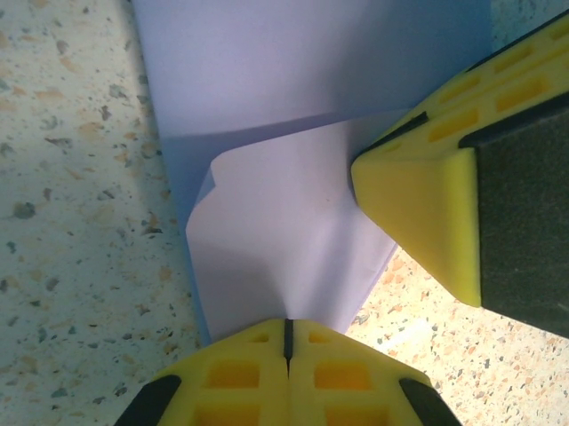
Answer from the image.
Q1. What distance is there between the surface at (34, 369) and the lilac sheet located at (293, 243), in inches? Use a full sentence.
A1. The direct distance between the surface at (34, 369) and the lilac sheet located at (293, 243) works out to 2.5 inches.

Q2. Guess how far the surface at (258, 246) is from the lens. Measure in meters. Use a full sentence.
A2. From the viewpoint of this photo, the surface at (258, 246) is 0.086 meters away.

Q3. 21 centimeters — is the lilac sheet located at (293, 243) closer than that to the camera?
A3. yes

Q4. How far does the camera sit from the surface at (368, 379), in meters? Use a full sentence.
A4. The distance from the camera to the surface at (368, 379) is 0.066 meters.

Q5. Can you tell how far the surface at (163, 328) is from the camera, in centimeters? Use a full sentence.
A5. The surface at (163, 328) appears at a camera distance of 8.3 centimeters.

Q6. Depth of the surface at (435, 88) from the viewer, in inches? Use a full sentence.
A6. The depth of the surface at (435, 88) is 3.9 inches.

